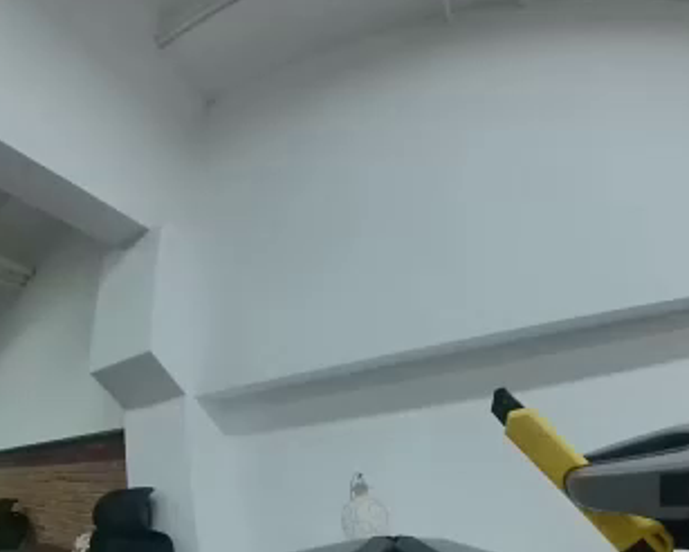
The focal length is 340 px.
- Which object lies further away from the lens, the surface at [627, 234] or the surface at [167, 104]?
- The surface at [167, 104].
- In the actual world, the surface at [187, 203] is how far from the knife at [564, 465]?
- 175.0cm.
